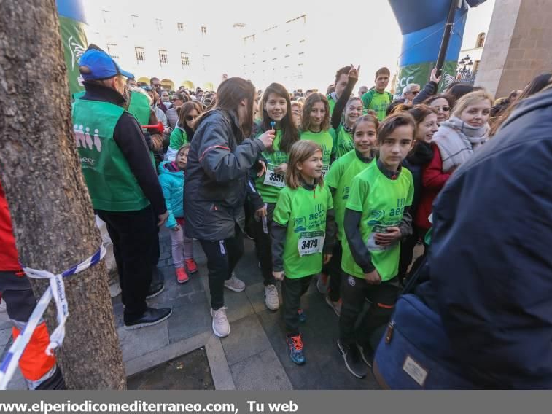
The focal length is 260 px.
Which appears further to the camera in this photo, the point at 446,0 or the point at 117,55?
the point at 117,55

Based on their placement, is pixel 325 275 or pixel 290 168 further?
pixel 325 275

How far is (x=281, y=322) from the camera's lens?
2525 millimetres

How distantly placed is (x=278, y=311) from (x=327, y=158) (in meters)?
1.78

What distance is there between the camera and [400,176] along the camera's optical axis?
1966 mm

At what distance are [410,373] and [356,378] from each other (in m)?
1.27

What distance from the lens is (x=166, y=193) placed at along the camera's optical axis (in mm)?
3033

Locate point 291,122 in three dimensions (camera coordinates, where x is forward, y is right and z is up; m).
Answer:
(2.74, 0.16, 0.89)

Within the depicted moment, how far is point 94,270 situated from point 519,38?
10.8m

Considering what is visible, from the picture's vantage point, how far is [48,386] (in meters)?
1.65

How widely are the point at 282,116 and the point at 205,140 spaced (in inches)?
44.5

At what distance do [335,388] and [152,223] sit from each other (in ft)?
6.61

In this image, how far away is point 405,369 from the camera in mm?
995

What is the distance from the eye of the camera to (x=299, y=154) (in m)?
2.06

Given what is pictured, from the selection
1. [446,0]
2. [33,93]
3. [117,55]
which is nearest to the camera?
[33,93]

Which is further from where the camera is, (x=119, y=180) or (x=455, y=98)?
(x=455, y=98)

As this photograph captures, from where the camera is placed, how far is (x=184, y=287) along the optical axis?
3.03m

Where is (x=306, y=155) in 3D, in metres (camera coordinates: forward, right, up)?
(2.03, 0.24, 0.40)

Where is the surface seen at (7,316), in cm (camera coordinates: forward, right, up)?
(169, -176, -72)

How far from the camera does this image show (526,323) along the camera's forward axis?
27.5 inches

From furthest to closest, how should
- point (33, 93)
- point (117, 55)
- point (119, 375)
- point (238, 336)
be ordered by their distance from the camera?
point (117, 55) > point (238, 336) > point (119, 375) > point (33, 93)

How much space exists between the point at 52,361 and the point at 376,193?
2.40 metres

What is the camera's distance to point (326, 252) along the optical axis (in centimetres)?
232
